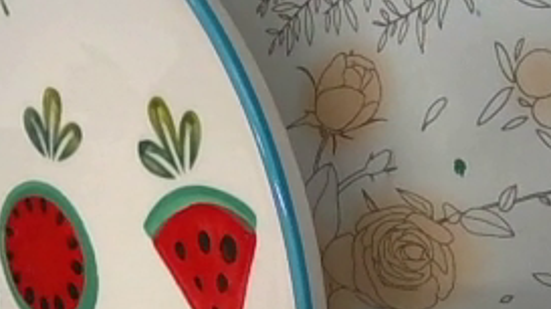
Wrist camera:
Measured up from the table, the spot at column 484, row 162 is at 0.000 metres.
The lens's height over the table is 0.162 metres.
